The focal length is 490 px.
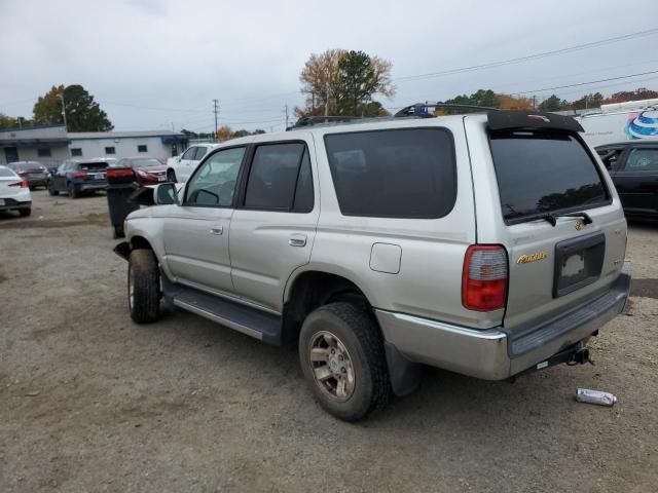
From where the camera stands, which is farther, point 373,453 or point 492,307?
point 373,453

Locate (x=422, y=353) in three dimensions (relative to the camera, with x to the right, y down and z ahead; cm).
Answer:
(50, 57, 259)

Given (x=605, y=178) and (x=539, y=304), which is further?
(x=605, y=178)

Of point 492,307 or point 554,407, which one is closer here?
point 492,307

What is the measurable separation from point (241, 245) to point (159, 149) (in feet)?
192

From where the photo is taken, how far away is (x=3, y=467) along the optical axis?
2.77 meters

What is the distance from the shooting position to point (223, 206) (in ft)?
12.7

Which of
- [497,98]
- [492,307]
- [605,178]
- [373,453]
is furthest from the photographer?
[497,98]

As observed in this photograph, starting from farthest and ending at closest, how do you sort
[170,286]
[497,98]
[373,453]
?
[497,98]
[170,286]
[373,453]

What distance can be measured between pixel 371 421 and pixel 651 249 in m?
6.53

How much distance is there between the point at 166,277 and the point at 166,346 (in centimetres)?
71

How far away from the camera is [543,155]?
9.48 feet

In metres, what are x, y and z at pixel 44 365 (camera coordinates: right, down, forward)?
(-2.41, 1.01, 4.14)

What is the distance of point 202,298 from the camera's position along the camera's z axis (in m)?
4.27

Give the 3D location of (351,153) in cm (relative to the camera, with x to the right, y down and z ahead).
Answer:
(14, -58, 305)

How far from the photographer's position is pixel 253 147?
12.4 feet

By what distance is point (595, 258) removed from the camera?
2.94 meters

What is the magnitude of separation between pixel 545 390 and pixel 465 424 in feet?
2.50

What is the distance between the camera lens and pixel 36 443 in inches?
118

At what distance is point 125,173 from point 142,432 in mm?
8049

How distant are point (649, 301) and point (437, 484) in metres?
3.85

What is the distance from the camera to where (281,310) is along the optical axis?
11.2 ft

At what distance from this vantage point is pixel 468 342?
2.39 meters
